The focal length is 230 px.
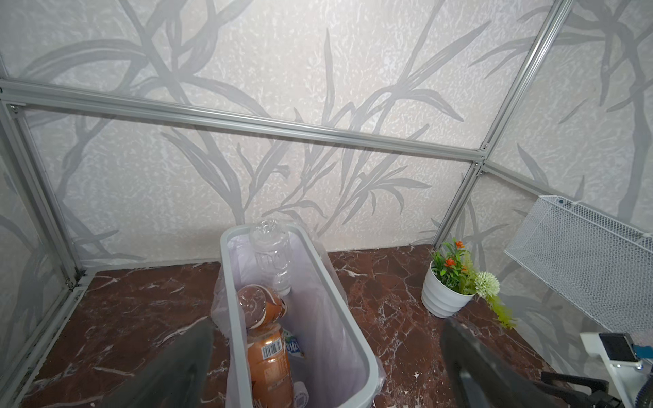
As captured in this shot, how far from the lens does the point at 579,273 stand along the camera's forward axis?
1.869 ft

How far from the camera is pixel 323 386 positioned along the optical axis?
32.9 cm

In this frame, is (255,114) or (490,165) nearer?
(255,114)

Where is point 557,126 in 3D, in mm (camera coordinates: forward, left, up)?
(651, -663, 204)

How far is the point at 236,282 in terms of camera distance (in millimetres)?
388

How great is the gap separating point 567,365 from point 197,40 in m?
1.171

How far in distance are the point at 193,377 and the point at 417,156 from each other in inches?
31.26

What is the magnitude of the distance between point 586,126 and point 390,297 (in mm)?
672

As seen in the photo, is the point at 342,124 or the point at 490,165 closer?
the point at 342,124

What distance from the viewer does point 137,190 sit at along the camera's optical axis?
54.0cm

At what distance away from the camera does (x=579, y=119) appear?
0.611 metres

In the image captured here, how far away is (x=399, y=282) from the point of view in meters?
0.754

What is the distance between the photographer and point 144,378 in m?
0.065

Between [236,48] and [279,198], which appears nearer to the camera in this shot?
[236,48]

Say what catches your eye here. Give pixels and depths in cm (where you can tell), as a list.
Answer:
- clear ribbed bottle (271, 254)
- brown-labelled bottle (271, 356): 29.1 cm

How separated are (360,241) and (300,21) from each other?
25.75 inches

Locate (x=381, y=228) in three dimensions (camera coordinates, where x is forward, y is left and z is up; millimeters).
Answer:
(874, -213, -92)

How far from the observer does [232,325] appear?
24.5 centimetres
